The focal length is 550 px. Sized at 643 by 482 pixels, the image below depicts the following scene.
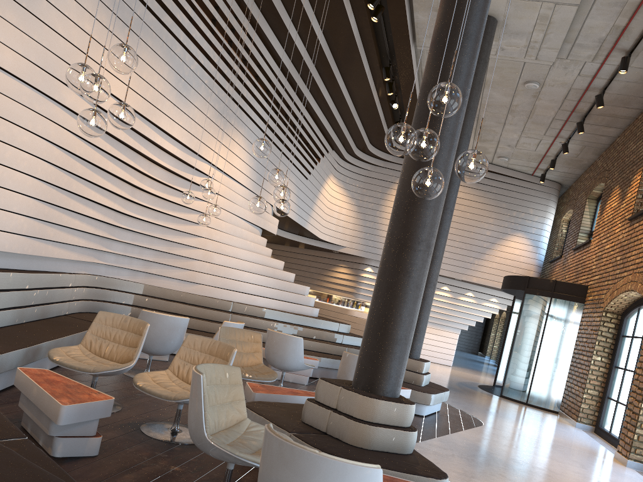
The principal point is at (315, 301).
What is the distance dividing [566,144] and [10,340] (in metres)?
12.3

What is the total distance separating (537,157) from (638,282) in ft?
23.0

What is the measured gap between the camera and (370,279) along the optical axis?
16.9 meters

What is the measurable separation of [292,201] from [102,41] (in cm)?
720

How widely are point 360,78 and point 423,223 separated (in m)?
8.10

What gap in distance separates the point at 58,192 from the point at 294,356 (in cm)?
328

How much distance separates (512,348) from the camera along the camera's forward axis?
1238 centimetres

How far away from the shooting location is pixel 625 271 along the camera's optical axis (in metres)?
9.46

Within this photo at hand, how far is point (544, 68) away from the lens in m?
9.83

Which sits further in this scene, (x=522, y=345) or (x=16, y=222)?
(x=522, y=345)

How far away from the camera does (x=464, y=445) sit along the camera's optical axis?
6448 millimetres

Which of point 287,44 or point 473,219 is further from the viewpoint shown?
point 473,219

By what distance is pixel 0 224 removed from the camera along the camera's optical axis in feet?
15.6

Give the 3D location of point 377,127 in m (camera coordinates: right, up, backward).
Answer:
(1.57, 4.37, -13.92)

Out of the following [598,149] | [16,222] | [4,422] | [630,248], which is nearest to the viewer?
[4,422]

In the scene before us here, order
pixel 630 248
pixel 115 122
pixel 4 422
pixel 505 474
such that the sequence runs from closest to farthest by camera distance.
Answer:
1. pixel 4 422
2. pixel 115 122
3. pixel 505 474
4. pixel 630 248

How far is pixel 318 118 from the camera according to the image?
12546mm

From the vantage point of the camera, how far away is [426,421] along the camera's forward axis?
7.43 meters

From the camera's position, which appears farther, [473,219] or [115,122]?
[473,219]

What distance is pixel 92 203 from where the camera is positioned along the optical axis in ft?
20.9

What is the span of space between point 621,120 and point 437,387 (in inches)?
282

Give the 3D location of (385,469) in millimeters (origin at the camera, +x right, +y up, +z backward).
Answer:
(452, -1080, -3538)

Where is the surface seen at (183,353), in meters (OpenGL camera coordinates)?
(-1.12, -0.44, -4.68)
